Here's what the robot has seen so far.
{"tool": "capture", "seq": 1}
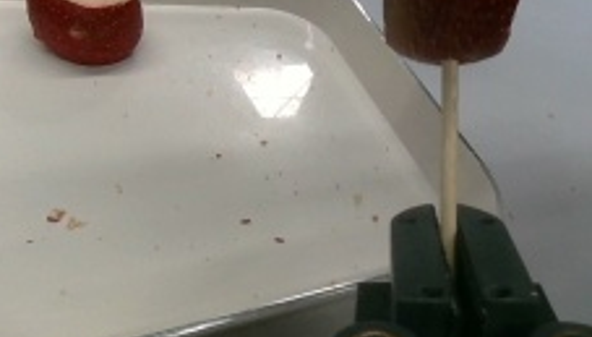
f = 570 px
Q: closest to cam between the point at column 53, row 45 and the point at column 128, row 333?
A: point at column 128, row 333
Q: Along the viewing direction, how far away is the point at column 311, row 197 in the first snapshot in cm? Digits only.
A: 17.0
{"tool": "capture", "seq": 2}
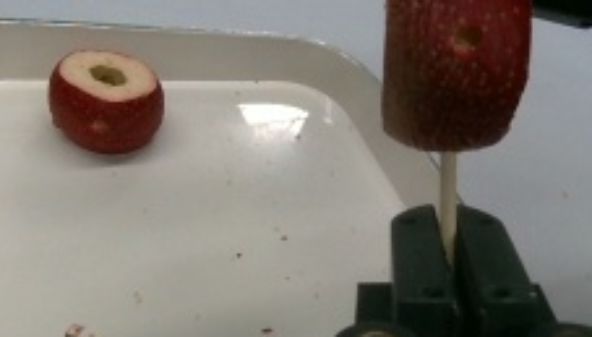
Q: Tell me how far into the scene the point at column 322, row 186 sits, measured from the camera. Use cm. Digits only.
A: 19.6
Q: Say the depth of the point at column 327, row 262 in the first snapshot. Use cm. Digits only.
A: 15.4
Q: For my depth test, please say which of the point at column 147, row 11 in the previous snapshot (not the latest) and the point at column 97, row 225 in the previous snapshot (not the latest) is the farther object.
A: point at column 147, row 11 in the previous snapshot (not the latest)
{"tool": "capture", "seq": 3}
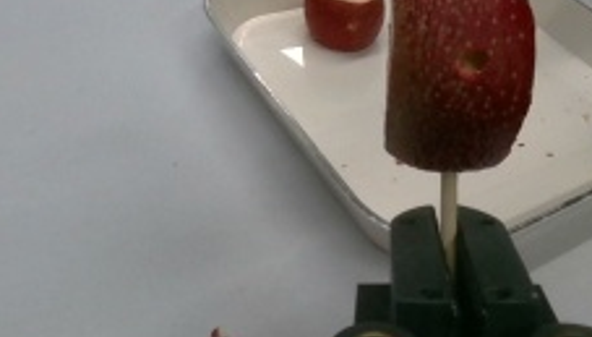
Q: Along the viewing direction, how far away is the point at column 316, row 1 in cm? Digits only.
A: 21.2
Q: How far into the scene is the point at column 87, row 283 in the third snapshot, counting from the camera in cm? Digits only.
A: 14.9
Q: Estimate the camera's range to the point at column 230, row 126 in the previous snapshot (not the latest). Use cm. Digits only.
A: 20.6
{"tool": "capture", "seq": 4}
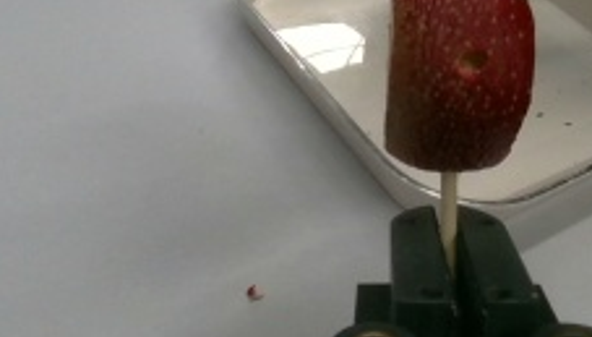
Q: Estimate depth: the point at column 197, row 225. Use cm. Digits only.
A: 15.5
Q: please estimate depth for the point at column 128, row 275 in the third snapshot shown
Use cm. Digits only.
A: 15.1
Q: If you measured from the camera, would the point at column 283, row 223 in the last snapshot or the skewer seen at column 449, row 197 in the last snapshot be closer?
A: skewer seen at column 449, row 197 in the last snapshot
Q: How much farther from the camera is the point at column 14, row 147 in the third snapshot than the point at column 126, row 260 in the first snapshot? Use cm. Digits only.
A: 4.0
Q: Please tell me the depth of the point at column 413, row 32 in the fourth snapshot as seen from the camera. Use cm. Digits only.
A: 7.7
